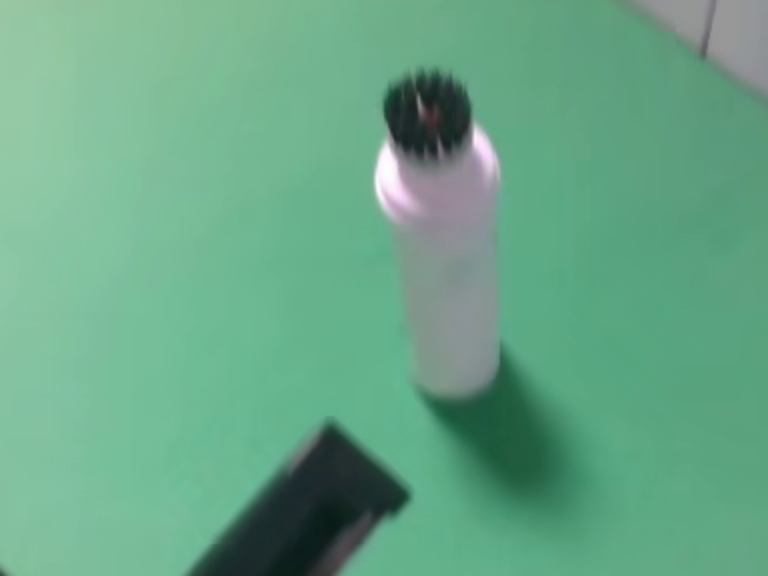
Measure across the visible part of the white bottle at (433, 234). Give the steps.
Actual size ≈ 3.4 cm
Edges: (393, 235), (497, 234)
Size in pixels = √((497 - 393)² + (235 - 234)²) = 104 px
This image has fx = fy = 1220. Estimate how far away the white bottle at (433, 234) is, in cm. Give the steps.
Depth = focal length × actual size / size in pixels = 1220 × 3.4 / 104 = 39.9 cm
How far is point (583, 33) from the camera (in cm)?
56.6
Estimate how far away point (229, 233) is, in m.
0.517
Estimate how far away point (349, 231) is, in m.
0.516
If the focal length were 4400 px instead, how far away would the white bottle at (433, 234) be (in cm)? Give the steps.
Depth = focal length × actual size / size in pixels = 4400 × 3.4 / 104 = 143.8 cm
